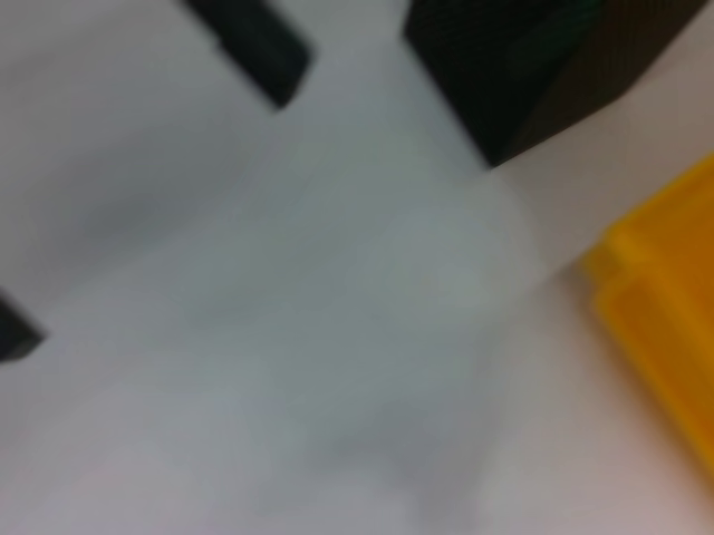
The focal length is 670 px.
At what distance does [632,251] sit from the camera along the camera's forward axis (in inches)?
8.06

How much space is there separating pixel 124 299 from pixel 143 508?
74mm

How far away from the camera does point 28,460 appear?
231 millimetres

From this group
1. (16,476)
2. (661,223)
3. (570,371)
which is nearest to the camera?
(661,223)

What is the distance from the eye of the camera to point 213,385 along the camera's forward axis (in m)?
0.244

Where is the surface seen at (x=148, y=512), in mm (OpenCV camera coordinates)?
(-73, 82, 231)

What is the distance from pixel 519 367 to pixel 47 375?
17.1 cm

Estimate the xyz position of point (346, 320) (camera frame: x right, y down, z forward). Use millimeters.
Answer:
(-7, 19, 255)

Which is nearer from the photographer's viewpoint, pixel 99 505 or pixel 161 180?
pixel 99 505

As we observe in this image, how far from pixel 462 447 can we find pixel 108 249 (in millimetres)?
150

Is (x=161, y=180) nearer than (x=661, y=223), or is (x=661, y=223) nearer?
(x=661, y=223)

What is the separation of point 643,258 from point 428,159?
0.101 metres

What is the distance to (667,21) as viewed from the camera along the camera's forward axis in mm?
222

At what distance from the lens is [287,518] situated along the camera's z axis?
234mm

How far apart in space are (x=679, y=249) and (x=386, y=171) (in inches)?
4.79

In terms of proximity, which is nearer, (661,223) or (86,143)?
(661,223)

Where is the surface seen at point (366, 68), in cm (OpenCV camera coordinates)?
(0.1, -8.4, 28.4)

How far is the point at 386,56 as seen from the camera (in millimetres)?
287

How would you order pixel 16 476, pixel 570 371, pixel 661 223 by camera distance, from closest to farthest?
pixel 661 223
pixel 16 476
pixel 570 371

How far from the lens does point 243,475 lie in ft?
0.777

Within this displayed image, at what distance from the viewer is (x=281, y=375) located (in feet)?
0.811

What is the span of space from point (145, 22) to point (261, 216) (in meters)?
0.096

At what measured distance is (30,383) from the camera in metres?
0.238
